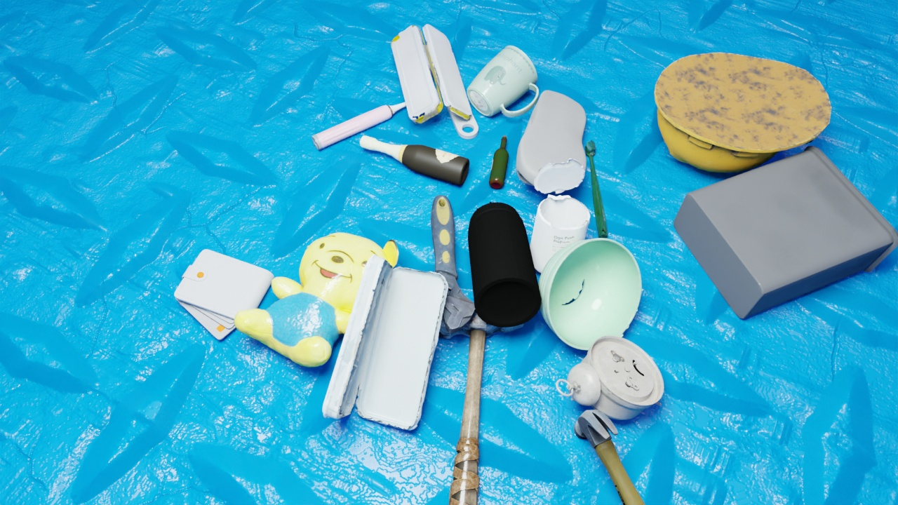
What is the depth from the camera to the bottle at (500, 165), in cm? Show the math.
Opposite edges: (505, 136), (495, 188)
Actual size across the view ~ 8.8 cm
Size in the image = sqrt((505 - 495)**2 + (188 - 136)**2) = 53 px
Focal length ~ 640 px
Distance from the camera = focal length * actual size / size in the image = 640 * 8.8 / 53 = 106.3 cm
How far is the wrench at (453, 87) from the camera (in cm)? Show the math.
Opposite edges: (438, 52), (469, 139)
Actual size across the view ~ 16.6 cm
Size in the image = sqrt((469 - 438)**2 + (139 - 52)**2) = 92 px
Distance from the camera = focal length * actual size / size in the image = 640 * 16.6 / 92 = 115.5 cm
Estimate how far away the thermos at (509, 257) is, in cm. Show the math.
Opposite edges: (489, 202), (510, 327)
Actual size across the view ~ 17.7 cm
Size in the image = sqrt((510 - 489)**2 + (327 - 202)**2) = 127 px
Distance from the camera = focal length * actual size / size in the image = 640 * 17.7 / 127 = 89.2 cm
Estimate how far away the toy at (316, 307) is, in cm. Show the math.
Opposite edges: (356, 235), (273, 350)
Actual size across the view ~ 19.7 cm
Size in the image = sqrt((356 - 273)**2 + (350 - 235)**2) = 142 px
Distance from the camera = focal length * actual size / size in the image = 640 * 19.7 / 142 = 88.8 cm
